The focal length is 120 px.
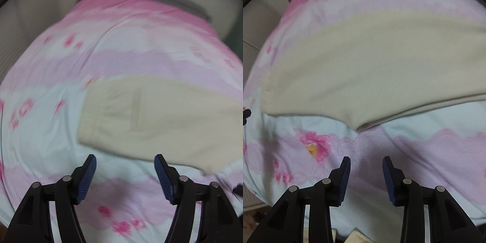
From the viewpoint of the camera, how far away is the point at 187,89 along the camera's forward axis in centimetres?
29.0

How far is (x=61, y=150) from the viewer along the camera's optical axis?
0.761ft

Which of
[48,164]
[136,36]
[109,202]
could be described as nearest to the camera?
[109,202]

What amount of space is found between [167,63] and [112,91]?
0.209m

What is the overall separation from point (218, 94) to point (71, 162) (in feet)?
1.632

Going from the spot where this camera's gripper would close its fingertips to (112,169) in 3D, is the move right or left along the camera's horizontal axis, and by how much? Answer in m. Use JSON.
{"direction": "left", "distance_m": 0.024}

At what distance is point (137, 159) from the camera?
0.223 metres

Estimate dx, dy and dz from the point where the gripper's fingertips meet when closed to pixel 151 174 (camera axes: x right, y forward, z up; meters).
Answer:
(0.058, 0.083, -0.067)

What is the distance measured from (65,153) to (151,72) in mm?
307

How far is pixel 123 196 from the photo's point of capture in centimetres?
19.6

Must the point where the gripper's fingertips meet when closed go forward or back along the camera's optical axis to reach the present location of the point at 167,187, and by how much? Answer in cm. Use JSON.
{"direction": "back", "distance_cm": 6.1}

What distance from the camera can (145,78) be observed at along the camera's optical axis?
0.292 metres

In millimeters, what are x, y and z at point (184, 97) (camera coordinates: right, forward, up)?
(174, 280, 67)

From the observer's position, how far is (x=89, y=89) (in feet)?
0.946

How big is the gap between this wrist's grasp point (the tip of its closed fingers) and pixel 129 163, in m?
0.102

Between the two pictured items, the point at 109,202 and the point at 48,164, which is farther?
the point at 48,164

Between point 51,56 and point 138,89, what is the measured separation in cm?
34.9

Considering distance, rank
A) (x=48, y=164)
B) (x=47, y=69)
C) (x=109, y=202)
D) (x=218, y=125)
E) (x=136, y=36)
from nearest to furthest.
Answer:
(x=109, y=202) → (x=48, y=164) → (x=218, y=125) → (x=47, y=69) → (x=136, y=36)

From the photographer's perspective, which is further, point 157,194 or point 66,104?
point 66,104

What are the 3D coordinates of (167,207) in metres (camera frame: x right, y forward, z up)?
(0.102, 0.190, -0.191)

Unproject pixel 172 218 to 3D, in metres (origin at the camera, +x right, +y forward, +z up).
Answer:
(0.118, 0.179, -0.227)

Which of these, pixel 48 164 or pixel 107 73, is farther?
pixel 107 73

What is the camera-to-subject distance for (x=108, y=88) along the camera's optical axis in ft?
0.937

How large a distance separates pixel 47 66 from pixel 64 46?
0.108 metres

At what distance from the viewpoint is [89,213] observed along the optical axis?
178 mm

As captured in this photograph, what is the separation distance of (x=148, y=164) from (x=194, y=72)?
33.5cm

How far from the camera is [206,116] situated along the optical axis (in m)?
0.265
